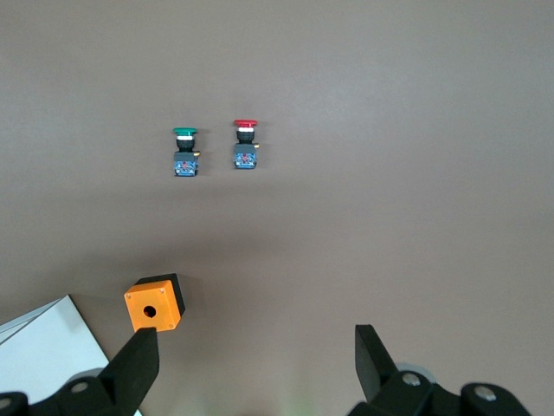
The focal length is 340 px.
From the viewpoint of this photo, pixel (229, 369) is 658 mm away.
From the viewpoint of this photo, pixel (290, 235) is 597 mm away.
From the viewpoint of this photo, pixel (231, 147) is 566 mm away.
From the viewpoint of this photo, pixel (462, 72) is 534 mm away.
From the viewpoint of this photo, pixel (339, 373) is 655 mm away.
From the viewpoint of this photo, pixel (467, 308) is 622 mm away.
